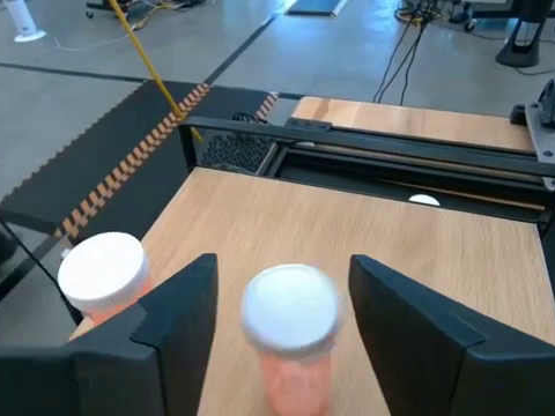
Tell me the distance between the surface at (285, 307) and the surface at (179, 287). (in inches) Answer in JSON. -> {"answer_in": 1.2}
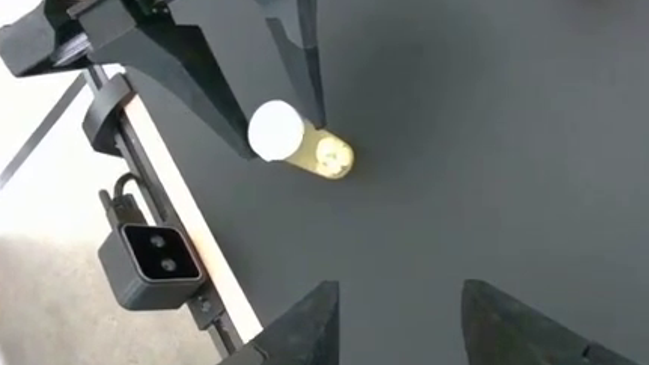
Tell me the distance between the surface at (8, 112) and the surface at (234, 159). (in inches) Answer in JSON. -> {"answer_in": 92.9}
